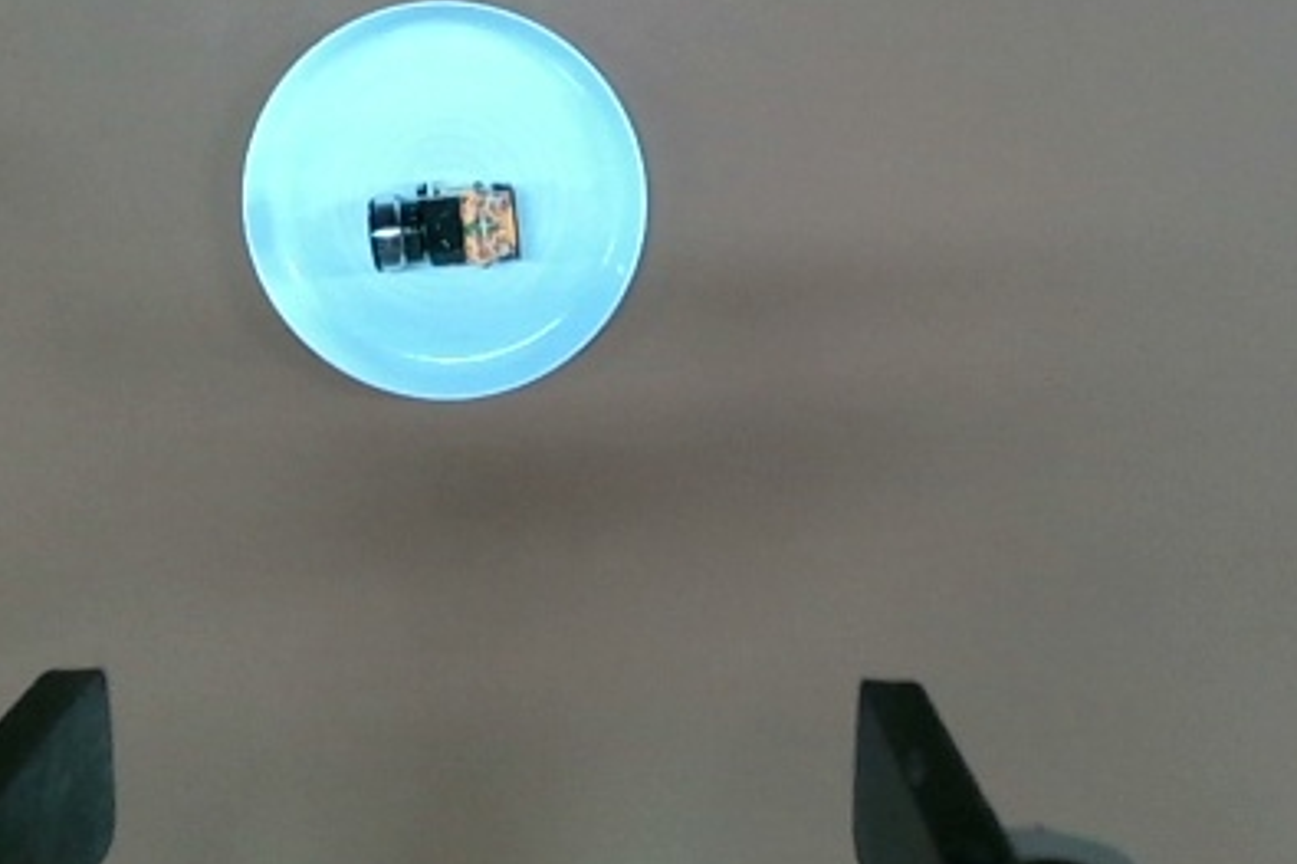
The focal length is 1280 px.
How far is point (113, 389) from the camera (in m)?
0.61
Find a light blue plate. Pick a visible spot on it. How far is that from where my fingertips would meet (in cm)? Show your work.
Where the fingertips would meet: at (496, 711), depth: about 16.4 cm
Light blue plate: at (428, 93), depth: about 58.6 cm
Ahead = object depth - fingertip depth = 58.6 - 16.4 = 42.2 cm
Right of the fingertips: about -5.9 cm
Down from the fingertips: about -13.1 cm
Straight-line distance = sqrt(ahead^2 + right^2 + down^2) = sqrt(42.2^2 + (-5.9)^2 + (-13.1)^2) = 44.6 cm
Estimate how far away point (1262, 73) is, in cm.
60.8
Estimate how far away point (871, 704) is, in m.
0.14
